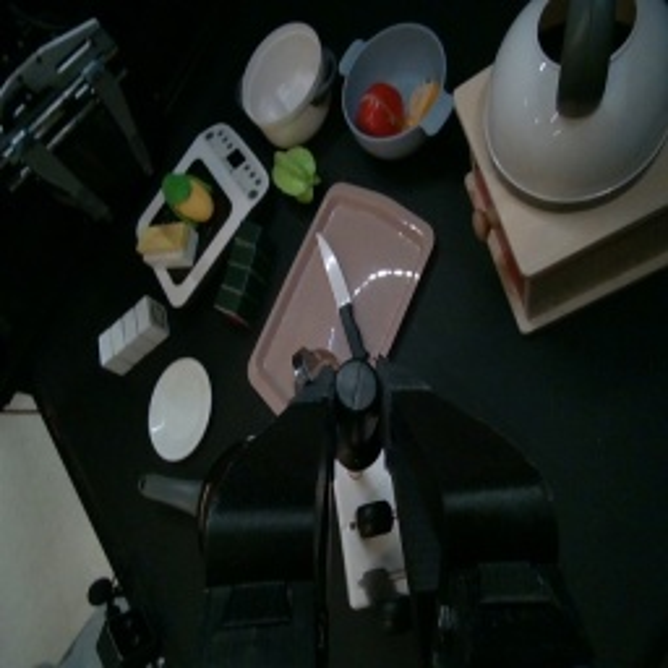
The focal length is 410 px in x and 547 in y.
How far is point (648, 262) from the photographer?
354 mm

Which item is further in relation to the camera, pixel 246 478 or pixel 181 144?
pixel 181 144

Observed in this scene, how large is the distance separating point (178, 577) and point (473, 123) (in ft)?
1.567

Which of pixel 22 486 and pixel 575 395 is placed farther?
pixel 22 486

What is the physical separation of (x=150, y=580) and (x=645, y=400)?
539 mm

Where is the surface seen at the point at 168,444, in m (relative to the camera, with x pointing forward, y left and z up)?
(0.526, 0.216, -0.109)

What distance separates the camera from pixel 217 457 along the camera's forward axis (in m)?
0.460

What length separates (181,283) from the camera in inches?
21.46

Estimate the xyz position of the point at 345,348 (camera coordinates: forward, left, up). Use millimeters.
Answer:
(461, -11, -14)

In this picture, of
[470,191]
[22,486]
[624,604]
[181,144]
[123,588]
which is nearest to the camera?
[624,604]

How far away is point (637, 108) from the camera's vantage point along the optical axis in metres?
0.246

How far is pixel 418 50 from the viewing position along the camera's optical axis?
0.475 metres

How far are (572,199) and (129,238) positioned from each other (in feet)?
2.085

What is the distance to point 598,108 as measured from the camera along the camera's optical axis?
247 millimetres

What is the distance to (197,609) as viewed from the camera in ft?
1.496

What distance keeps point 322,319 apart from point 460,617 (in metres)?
0.417

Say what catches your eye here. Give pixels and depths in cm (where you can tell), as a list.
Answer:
- food container [285, 87]: 57.8 cm
- small metal cup [311, 364]
- round white dish [178, 408]: 53.4 cm
- kettle [588, 95]: 23.3 cm
- sharpener [131, 335]: 55.5 cm

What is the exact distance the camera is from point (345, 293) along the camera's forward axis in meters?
0.467
